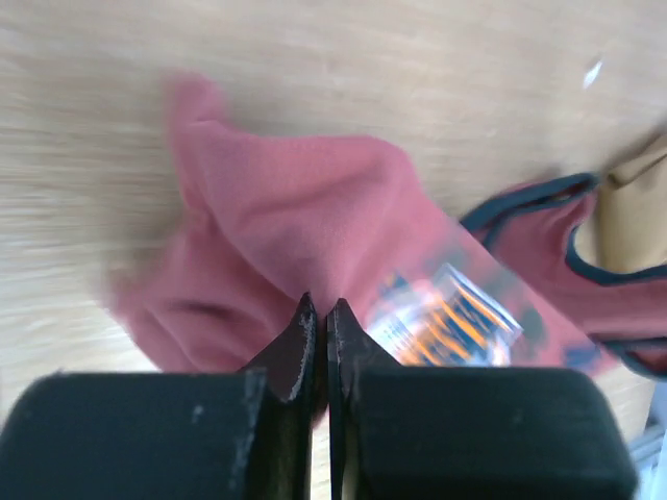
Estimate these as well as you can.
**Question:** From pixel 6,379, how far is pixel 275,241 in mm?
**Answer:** 185 millimeters.

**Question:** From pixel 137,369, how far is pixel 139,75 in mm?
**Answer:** 179 millimeters.

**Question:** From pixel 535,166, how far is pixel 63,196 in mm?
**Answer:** 384 millimeters.

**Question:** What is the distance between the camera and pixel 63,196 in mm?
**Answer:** 222 millimeters.

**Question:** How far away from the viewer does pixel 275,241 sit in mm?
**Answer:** 178 millimeters.

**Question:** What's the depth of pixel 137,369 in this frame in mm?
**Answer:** 262 millimeters.

